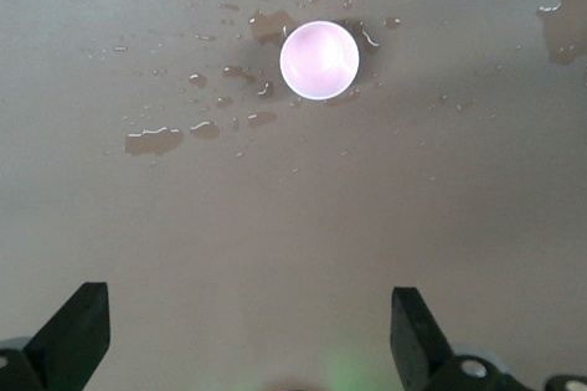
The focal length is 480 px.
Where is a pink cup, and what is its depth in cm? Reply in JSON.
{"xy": [320, 51], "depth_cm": 50.2}
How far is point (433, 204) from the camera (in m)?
0.608
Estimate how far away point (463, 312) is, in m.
0.654
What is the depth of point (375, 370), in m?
0.683
